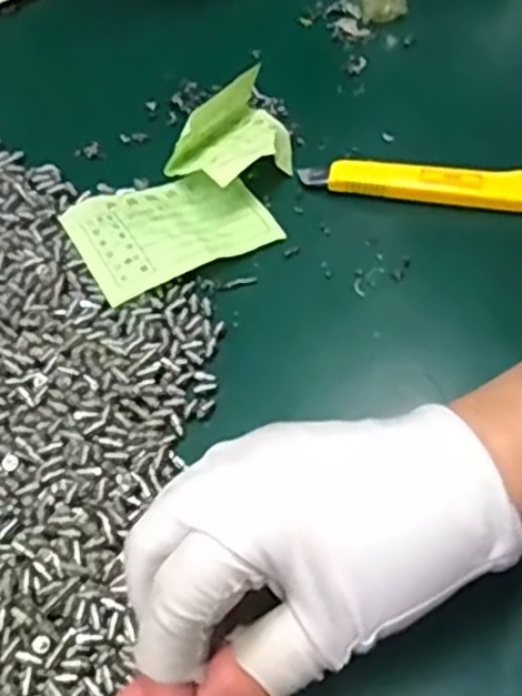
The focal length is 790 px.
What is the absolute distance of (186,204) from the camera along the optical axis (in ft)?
1.34

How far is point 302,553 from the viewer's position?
21.5 centimetres

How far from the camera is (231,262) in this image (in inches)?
15.12

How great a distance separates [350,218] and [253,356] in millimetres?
91

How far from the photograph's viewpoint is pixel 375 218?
0.39 metres

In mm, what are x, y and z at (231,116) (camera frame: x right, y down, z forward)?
(-14, -121, 427)

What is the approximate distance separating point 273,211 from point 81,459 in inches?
6.35

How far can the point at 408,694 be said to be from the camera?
0.27m

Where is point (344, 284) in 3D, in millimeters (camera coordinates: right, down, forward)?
(41, -29, 378)

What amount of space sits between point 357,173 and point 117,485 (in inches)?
7.64

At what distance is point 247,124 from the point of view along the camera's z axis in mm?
426

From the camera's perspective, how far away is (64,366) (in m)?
0.35

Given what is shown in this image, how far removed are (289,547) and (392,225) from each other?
217 mm

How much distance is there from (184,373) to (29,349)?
70 millimetres

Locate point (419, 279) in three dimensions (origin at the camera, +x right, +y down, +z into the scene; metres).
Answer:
(0.076, -0.032, 0.377)

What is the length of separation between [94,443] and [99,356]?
4.3cm

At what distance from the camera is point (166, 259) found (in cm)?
37.7

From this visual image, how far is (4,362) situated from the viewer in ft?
1.17
